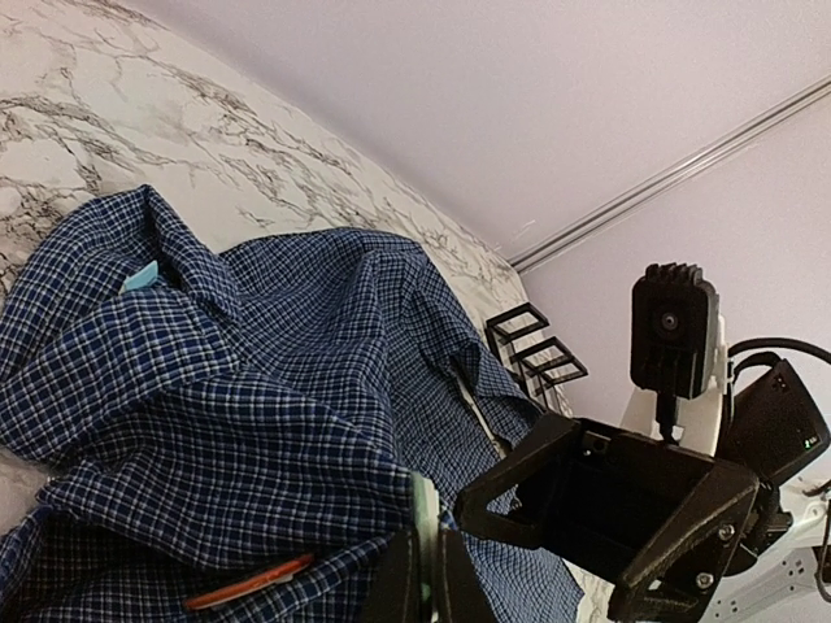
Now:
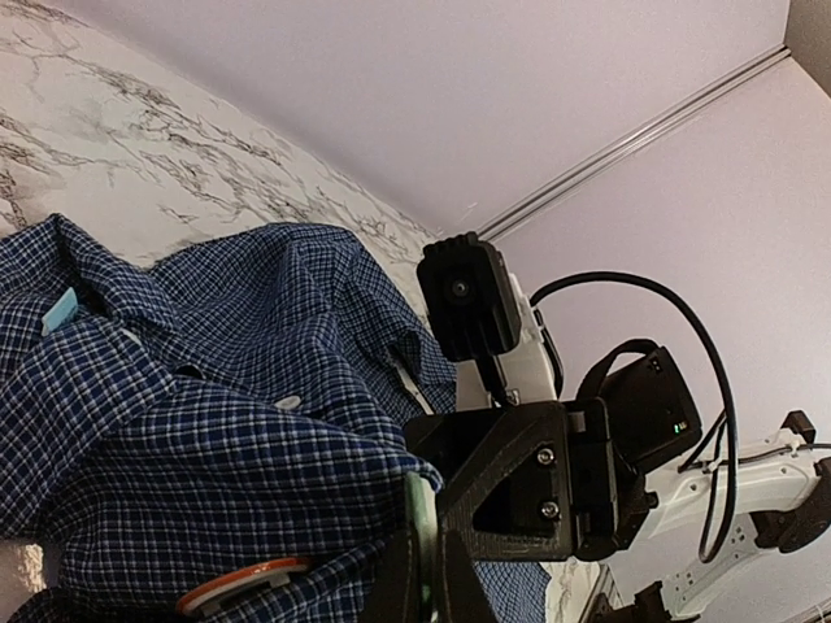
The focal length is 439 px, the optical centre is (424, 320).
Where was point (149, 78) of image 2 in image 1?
[226, 82]
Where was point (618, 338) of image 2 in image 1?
hidden
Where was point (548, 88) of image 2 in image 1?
[610, 111]
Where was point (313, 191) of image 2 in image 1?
[381, 201]
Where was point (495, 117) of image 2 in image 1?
[557, 137]
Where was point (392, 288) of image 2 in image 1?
[454, 301]
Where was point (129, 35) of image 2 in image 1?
[205, 40]
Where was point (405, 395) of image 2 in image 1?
[463, 404]
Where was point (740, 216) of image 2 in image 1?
[792, 245]
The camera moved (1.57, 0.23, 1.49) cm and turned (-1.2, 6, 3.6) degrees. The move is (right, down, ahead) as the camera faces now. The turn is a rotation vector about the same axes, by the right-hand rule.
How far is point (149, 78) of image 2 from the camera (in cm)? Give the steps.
Same point in image 1: (226, 82)
Lens distortion: too large to triangulate
Estimated depth ≈ 32.3 cm
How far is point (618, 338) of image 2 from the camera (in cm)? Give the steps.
Same point in image 1: hidden, so can't triangulate
Estimated depth ≈ 77.5 cm
